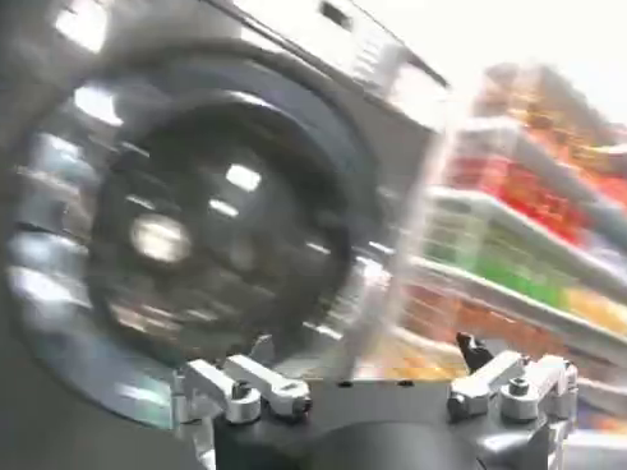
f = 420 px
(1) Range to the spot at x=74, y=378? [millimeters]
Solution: Roughly 579mm from the viewpoint.
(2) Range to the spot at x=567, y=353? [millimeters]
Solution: Roughly 1691mm from the viewpoint.
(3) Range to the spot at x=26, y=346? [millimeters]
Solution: Roughly 549mm from the viewpoint.
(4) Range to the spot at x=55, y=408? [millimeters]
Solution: Roughly 555mm from the viewpoint.
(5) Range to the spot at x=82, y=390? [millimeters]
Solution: Roughly 580mm from the viewpoint.
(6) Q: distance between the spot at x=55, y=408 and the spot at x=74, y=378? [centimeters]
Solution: It's about 4.0cm.
